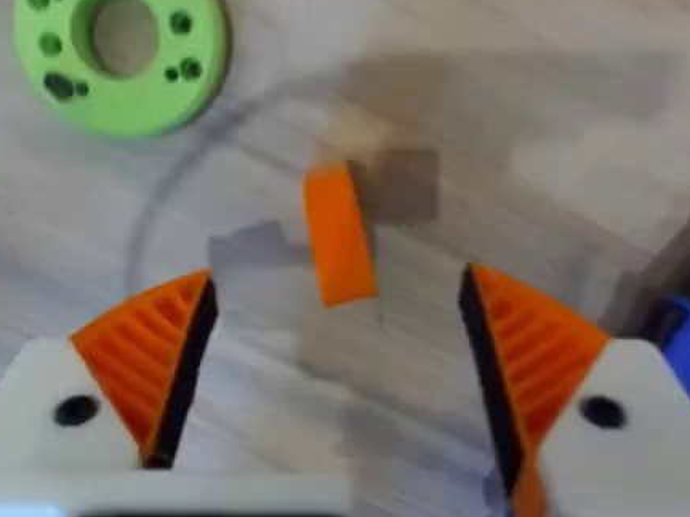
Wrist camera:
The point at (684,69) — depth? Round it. 27 centimetres
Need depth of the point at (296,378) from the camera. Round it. 31 centimetres
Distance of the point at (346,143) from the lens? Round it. 28 centimetres
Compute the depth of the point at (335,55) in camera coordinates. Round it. 27 centimetres
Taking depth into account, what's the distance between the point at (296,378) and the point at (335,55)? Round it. 16 centimetres
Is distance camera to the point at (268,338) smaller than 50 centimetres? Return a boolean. true
